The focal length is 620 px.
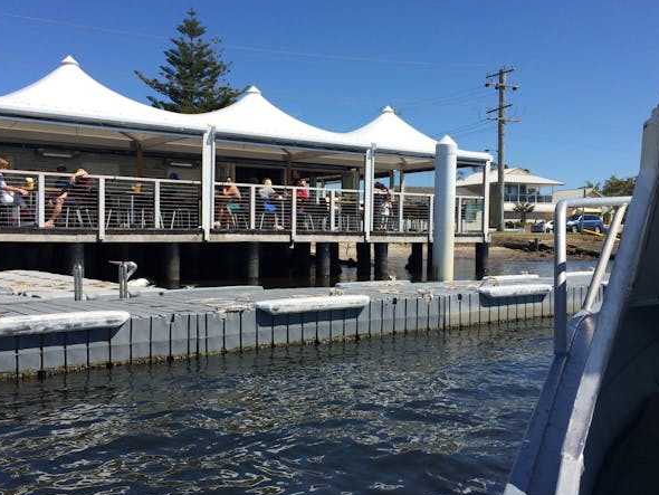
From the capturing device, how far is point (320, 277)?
54.7ft

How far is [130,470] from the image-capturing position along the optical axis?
4.26m

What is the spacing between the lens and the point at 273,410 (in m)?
5.70

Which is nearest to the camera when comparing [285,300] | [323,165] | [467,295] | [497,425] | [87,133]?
[497,425]

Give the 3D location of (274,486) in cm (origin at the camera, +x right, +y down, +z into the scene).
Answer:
(-37, 159, 410)

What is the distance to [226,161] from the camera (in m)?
19.2

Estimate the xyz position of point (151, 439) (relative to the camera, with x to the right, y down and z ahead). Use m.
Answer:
(-1.41, 1.52, 4.84)

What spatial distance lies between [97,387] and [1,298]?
2775mm

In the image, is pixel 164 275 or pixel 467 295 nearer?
pixel 467 295

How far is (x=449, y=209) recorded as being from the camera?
13904 millimetres

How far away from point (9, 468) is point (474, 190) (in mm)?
46314

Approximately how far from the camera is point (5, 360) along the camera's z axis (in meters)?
6.10

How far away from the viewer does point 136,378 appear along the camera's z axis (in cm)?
654

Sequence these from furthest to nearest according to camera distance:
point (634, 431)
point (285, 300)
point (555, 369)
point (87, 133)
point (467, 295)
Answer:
point (87, 133) > point (467, 295) > point (285, 300) > point (634, 431) > point (555, 369)

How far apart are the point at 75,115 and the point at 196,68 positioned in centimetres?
2578

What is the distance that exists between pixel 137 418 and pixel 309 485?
1.95 m

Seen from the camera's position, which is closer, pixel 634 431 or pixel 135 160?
pixel 634 431

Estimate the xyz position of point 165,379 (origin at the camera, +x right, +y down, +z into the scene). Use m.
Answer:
(-1.76, 1.42, 6.57)

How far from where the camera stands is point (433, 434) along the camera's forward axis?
16.9 ft

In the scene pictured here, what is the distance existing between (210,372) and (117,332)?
1.13 m

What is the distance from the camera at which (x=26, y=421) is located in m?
5.13

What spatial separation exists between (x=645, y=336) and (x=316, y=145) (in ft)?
42.8

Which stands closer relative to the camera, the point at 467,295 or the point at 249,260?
the point at 467,295
